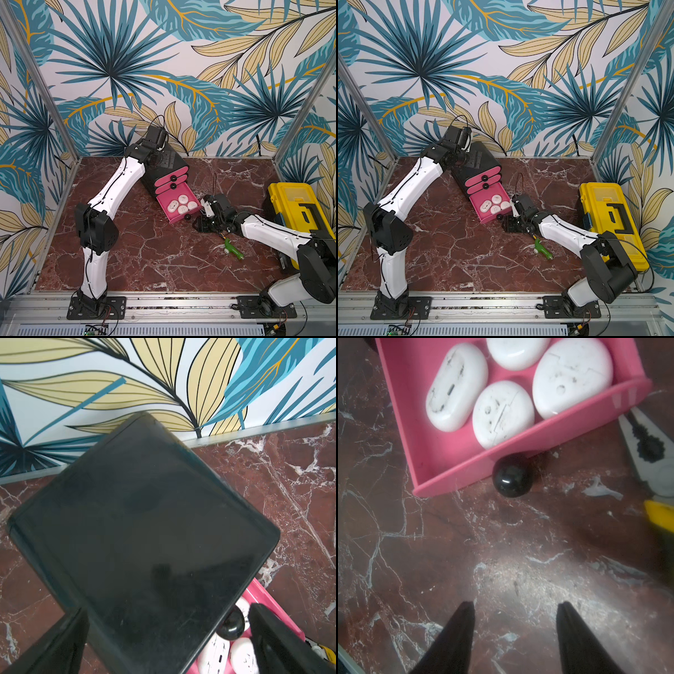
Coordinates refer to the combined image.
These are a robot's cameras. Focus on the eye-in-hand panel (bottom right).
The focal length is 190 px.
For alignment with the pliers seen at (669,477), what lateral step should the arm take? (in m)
0.086 m right, roughly.

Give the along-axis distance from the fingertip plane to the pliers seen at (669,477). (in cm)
Close to 3.9 cm.

